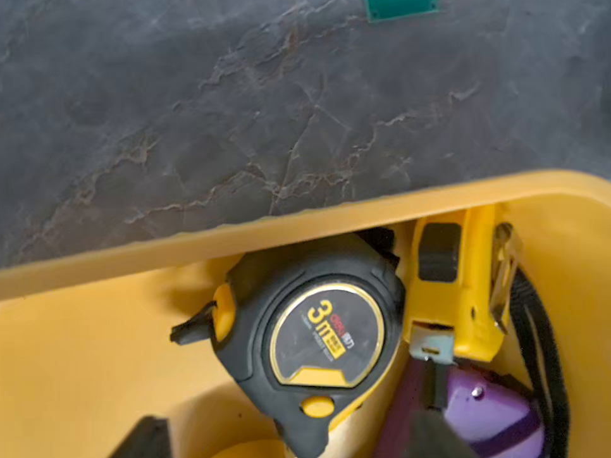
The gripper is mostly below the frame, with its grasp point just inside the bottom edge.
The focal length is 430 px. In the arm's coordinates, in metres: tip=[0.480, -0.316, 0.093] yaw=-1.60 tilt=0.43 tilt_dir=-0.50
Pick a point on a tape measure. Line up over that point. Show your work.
Tape measure: pixel (300, 317)
Where the gripper would land: (255, 364)
Offset right in the picture ≈ 0.015 m
Offset up in the picture ≈ 0.014 m
Picture right, in the arm's axes = (cos(yaw), sin(yaw)) = (cos(-1.60), sin(-1.60)) = (-0.029, -1.000)
Picture up, in the arm's axes = (-sin(yaw), cos(yaw)) = (1.000, -0.029)
Move = offset right × picture right + offset up × picture up = 0.015 × (-0.029, -1.000) + 0.014 × (1.000, -0.029) = (0.014, -0.015) m
Target = tip + move = (0.480, -0.316) + (0.014, -0.015) = (0.494, -0.331) m
Length of the move = √(0.014² + (-0.015)²) = 0.021 m
Lined up before moving (within 0.02 m)? 0.021 ≥ 0.02, so no
